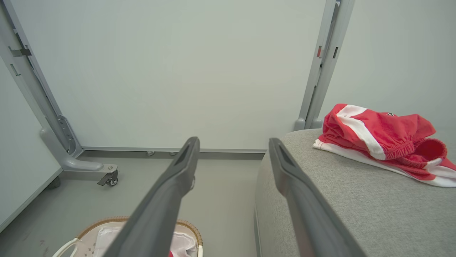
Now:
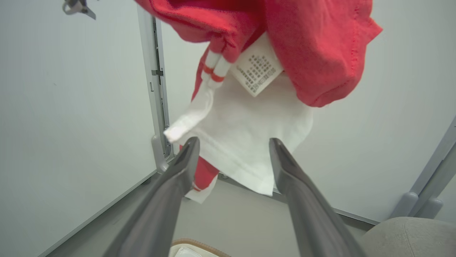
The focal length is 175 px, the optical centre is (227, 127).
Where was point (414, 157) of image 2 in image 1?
[294, 89]
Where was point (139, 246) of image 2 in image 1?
on the gripper
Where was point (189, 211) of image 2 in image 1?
[113, 195]
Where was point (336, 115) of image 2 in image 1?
[228, 64]
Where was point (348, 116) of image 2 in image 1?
[238, 64]
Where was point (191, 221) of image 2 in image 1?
[118, 205]
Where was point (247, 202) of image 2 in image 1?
hidden
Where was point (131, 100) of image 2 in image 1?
out of view
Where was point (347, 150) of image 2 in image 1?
[245, 96]
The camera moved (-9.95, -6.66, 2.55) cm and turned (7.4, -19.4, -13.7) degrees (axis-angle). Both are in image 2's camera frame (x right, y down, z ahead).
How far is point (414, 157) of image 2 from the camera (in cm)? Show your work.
In image 1: (294, 89)
Lens distortion: too large to triangulate
Estimated depth: about 49.7 cm
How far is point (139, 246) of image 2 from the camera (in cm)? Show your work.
In image 1: it moves with the camera, so can't triangulate
Estimated depth: about 5.3 cm
